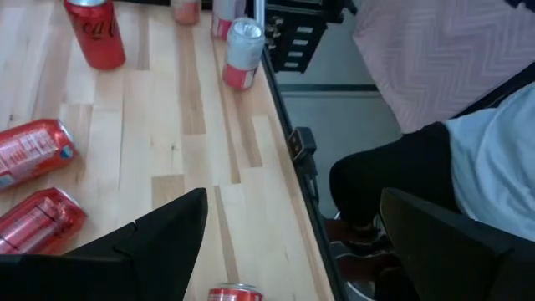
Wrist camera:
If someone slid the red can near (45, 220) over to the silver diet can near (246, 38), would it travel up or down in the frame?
up
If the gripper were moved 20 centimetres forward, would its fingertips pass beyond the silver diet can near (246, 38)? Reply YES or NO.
NO
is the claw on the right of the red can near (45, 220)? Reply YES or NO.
YES
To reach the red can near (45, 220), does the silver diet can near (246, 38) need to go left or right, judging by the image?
left
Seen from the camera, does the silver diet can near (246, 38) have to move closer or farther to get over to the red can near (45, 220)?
closer
